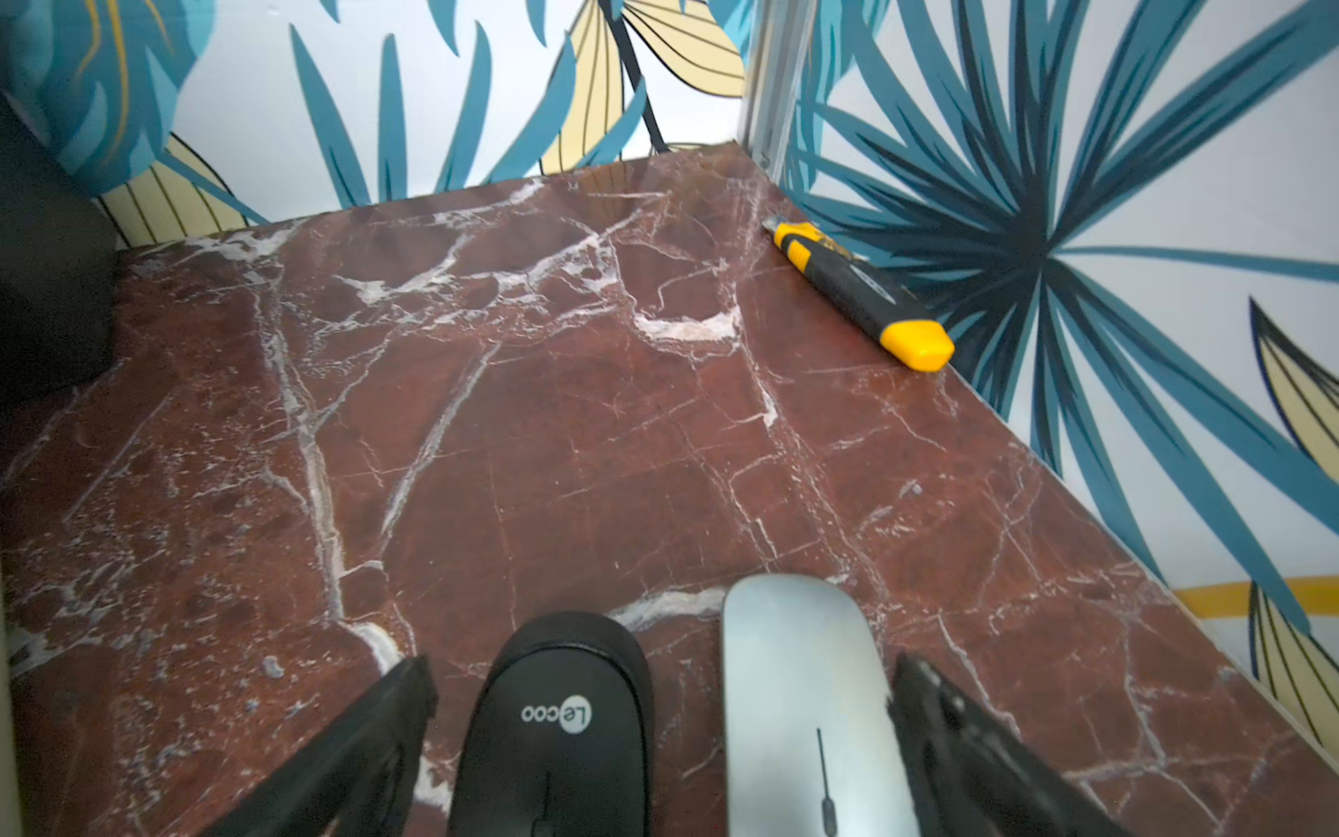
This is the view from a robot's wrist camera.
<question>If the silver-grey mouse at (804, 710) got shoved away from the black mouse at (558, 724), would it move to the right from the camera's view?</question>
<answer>Yes</answer>
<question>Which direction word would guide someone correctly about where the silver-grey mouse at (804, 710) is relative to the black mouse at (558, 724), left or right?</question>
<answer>Right</answer>
